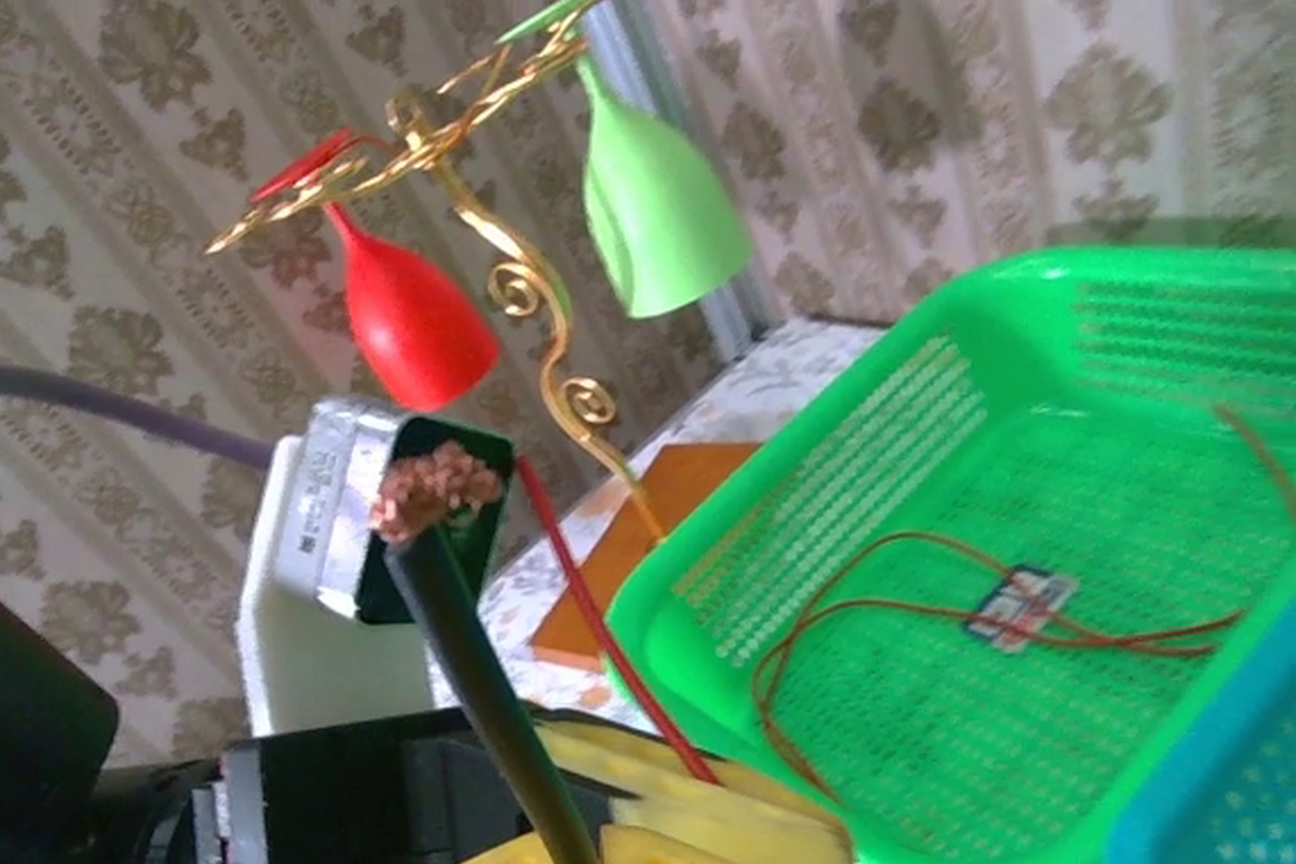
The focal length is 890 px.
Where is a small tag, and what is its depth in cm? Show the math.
Location: (1031, 595)
Opposite edges: (999, 586), (1043, 625)
Span in the image = √((1043 − 999)² + (625 − 586)²) = 59 px
Real span ≈ 3.1 cm
Distance = focal length × real span ÷ span in the image = 890 × 3.1 ÷ 59 = 46.8 cm
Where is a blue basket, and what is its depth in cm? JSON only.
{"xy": [1201, 846], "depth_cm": 27.3}
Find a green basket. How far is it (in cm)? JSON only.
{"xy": [1031, 420], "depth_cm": 55.9}
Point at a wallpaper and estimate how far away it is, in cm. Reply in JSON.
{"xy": [48, 153], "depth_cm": 54.6}
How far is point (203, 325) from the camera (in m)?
0.623
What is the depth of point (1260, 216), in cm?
46.7
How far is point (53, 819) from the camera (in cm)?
18.1
